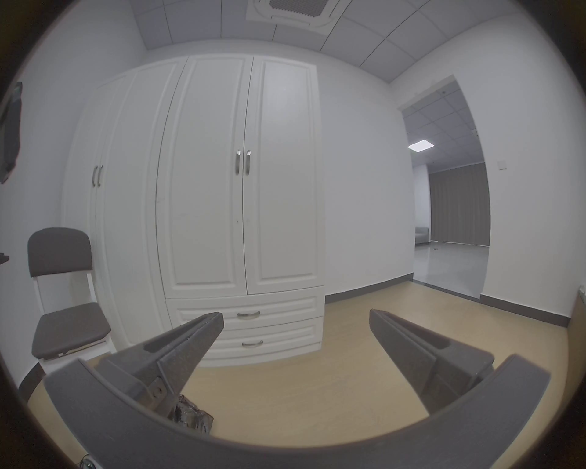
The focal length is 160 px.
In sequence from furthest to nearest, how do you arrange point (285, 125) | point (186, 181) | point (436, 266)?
point (436, 266)
point (285, 125)
point (186, 181)

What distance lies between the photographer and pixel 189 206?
599mm

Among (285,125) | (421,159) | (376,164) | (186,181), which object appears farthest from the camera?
(421,159)

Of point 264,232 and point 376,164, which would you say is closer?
point 264,232

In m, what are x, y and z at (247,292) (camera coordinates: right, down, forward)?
(-0.210, 0.268, 0.697)

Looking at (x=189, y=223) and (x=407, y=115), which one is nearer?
(x=189, y=223)

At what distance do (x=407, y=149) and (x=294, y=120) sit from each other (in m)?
1.89

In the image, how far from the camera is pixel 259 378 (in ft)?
2.08

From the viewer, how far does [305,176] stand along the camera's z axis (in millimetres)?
736

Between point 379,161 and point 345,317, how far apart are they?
1628mm

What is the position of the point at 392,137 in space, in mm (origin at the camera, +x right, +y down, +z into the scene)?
(1230, -1209, 1579)

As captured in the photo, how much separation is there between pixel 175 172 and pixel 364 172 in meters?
1.58

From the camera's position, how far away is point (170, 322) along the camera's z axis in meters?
0.59

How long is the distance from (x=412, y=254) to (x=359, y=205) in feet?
3.73

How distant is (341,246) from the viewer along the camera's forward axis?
145.1 cm

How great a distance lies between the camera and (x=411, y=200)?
1.75 m

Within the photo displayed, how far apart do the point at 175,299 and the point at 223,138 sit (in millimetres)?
775

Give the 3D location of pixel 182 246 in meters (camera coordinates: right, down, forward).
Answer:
(-0.483, 0.052, 0.601)

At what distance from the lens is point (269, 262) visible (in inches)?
28.26

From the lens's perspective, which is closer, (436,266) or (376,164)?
(376,164)

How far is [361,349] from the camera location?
81.0cm

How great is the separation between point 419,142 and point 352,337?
4837 millimetres

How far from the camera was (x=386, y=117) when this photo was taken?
1.54m
